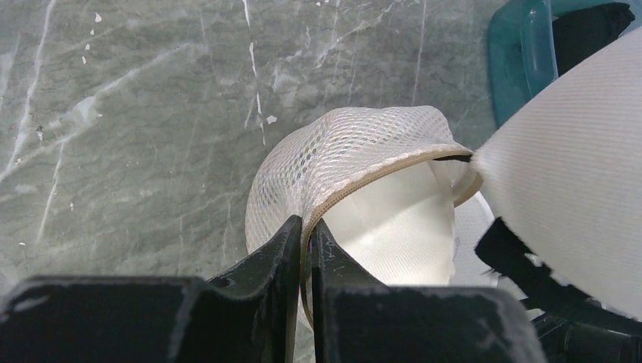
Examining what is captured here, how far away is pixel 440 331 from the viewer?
31mm

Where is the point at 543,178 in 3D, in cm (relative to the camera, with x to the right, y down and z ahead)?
(8.5, -0.2, 12.3)

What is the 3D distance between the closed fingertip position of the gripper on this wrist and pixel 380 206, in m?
0.044

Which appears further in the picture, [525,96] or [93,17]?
[525,96]

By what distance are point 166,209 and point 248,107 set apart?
9.6cm

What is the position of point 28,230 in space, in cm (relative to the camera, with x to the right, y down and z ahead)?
(-16.2, 2.6, 18.0)

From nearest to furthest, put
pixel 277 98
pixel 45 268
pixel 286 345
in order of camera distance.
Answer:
1. pixel 286 345
2. pixel 45 268
3. pixel 277 98

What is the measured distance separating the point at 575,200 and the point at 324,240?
91mm

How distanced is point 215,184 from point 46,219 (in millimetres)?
97

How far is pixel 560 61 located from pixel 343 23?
1.065 feet

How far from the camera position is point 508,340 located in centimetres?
3.1

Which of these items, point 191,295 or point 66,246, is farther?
point 66,246

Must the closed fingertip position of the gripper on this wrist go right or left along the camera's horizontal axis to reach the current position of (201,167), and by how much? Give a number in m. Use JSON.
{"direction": "left", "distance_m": 0.077}

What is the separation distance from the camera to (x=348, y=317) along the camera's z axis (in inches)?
1.26

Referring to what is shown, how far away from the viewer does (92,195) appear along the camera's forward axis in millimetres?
196

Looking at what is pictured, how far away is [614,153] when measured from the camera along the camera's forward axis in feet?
0.346

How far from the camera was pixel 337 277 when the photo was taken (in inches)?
3.15

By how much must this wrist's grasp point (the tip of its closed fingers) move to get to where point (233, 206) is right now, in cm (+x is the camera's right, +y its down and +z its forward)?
(-5.7, -0.1, 8.7)

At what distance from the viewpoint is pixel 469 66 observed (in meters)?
0.390

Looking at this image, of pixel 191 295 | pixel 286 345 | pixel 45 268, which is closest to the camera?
pixel 191 295

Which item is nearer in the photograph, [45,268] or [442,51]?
[45,268]

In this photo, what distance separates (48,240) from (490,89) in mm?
456

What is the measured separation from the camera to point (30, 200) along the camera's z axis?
7.15 inches

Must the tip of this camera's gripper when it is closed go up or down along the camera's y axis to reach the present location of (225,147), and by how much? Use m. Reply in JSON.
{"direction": "up", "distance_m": 0.044}

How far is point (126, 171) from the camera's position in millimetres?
206

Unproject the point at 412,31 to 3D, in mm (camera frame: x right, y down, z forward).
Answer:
(100, -163, 348)

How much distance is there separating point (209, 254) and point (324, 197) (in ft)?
0.427
